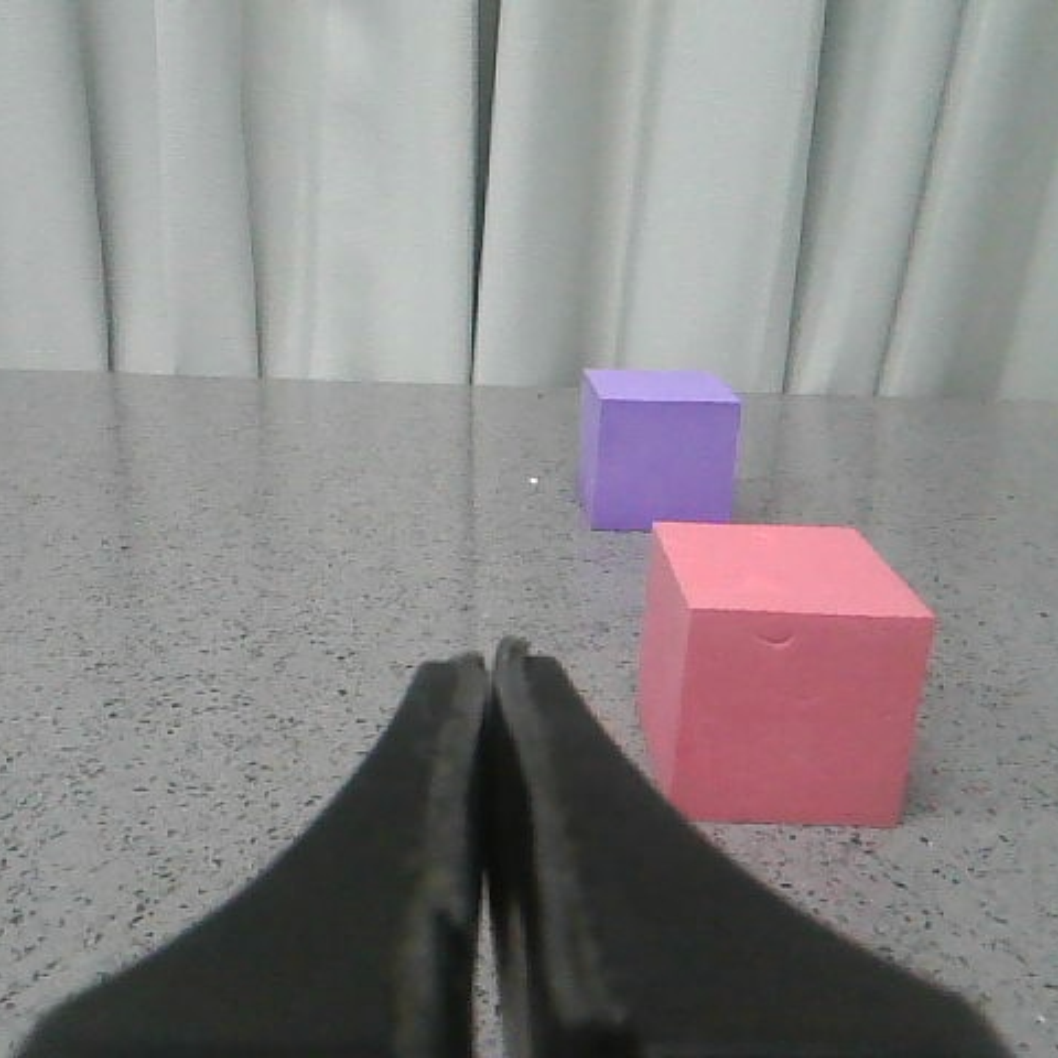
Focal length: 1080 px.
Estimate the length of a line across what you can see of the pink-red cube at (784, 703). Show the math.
Actual span ~ 7.9 cm
Edge pixels: (781, 820), (790, 527)
Apparent span = sqrt((790 - 781)**2 + (820 - 527)**2) = 293 px
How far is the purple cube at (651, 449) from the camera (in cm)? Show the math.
Actual span ~ 6.8 cm
Edge pixels: (580, 449), (737, 449)
Apparent span = 737 - 580 = 157 px
Depth = focal length * actual span / apparent span = 1080 * 6.8 / 157 = 46.8 cm
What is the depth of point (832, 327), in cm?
72.1
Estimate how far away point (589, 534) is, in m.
0.469
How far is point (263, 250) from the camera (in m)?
0.713
